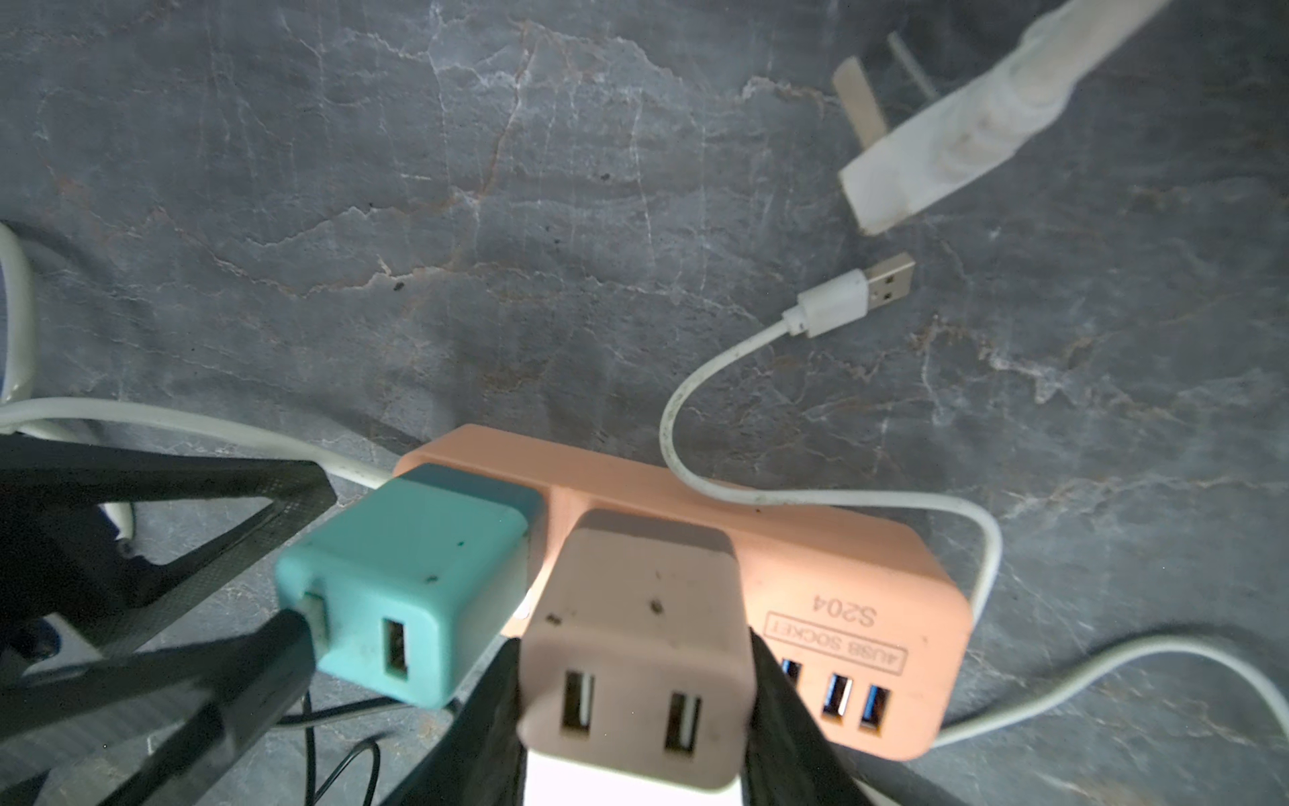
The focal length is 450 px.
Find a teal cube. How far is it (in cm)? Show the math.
Pixel: (411, 579)
Edge pixels: (302, 536), (513, 612)
Size in pixels = √((513 − 302)² + (612 − 536)²) = 224 px
Physical size ≈ 4.6 cm
Depth = focal length × physical size ÷ size in pixels = 450 × 4.6 ÷ 224 = 9.2 cm
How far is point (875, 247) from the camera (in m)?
0.124
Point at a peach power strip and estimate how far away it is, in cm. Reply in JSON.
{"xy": [836, 579], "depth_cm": 10.6}
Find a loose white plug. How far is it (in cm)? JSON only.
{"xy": [900, 160], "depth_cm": 8.9}
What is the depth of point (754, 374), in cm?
13.7
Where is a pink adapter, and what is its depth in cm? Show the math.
Pixel: (642, 629)
Edge pixels: (529, 623), (752, 666)
Size in pixels = √((752 − 529)² + (666 − 623)²) = 227 px
Physical size ≈ 3.7 cm
Depth = focal length × physical size ÷ size in pixels = 450 × 3.7 ÷ 227 = 7.3 cm
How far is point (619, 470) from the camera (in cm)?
13.7
